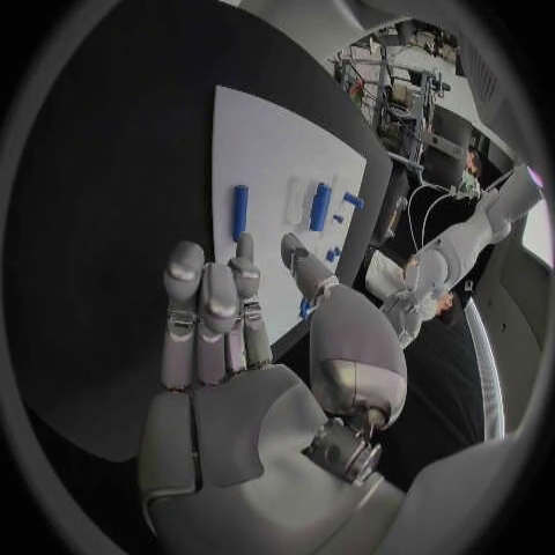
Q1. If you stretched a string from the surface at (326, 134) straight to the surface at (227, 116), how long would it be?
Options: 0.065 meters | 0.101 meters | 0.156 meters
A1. 0.156 meters

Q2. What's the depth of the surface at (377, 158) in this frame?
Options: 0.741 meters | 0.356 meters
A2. 0.356 meters

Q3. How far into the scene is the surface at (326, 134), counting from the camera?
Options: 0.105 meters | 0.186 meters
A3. 0.186 meters

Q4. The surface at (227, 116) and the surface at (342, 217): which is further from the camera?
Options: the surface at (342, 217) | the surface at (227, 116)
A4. the surface at (342, 217)

